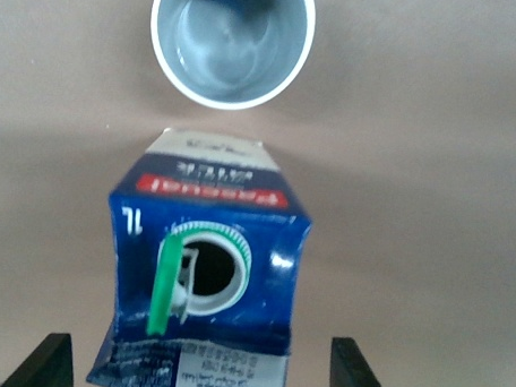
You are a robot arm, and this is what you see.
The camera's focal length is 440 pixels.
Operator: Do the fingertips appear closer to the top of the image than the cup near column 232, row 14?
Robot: No.
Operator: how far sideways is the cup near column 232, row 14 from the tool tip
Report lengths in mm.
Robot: The TCP must translate sideways to align with the cup near column 232, row 14, by 12mm to the right.
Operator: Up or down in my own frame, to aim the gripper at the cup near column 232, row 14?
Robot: To aim directly at the cup near column 232, row 14, the end effector must shift, in its own frame, up.
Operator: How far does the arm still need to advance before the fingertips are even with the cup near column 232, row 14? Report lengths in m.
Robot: The approach-axis offset between the TCP and the cup near column 232, row 14 is 0.150m.
